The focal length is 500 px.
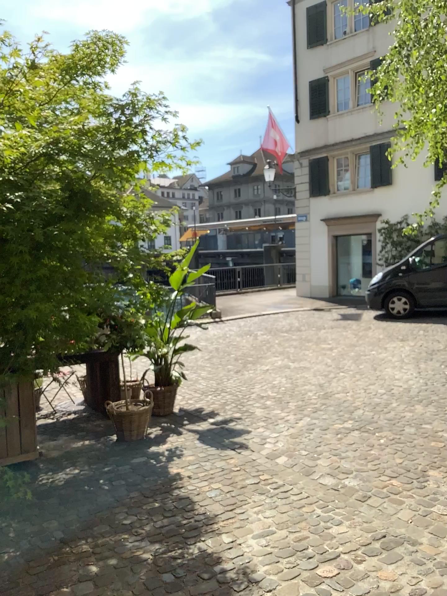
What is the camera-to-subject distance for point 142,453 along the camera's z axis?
4113 mm

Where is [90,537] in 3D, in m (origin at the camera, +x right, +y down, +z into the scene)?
(-0.75, 1.35, 2.80)

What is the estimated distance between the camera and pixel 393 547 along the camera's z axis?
2592mm

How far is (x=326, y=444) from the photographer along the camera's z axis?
4.10m

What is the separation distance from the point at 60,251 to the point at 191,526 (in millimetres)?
1754

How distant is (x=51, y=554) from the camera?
2.63 m

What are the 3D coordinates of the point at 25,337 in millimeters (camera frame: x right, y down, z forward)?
(-1153, 240, 2904)

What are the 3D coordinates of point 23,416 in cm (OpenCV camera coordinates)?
(-157, 94, 392)

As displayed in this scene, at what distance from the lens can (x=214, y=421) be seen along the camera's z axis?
16.0 ft

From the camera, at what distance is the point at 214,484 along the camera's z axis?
348 centimetres

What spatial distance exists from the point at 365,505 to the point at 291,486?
53 cm

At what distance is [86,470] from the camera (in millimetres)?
3812

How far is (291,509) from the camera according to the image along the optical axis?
3049 millimetres

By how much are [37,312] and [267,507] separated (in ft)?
5.95

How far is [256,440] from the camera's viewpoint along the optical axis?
170 inches
